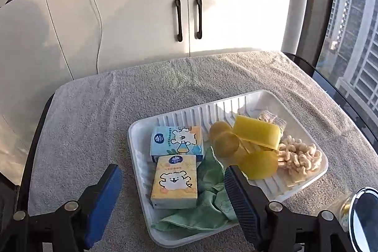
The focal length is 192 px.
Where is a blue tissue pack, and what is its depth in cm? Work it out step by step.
Position in the image: (174, 141)
Edges: (150, 144), (201, 142)
Size in the image = √((201 - 150)² + (144 - 142)²) = 51 px
Actual size ≈ 7.3 cm
Distance = focal length × actual size / size in the image = 192 × 7.3 / 51 = 27.5 cm
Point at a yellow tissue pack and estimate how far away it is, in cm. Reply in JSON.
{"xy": [174, 184], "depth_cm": 21.1}
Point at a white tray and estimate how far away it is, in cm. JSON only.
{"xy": [140, 135], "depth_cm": 29.3}
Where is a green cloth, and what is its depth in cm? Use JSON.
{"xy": [205, 210], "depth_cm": 18.3}
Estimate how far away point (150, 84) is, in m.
0.42
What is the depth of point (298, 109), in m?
0.33
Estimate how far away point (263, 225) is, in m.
0.06
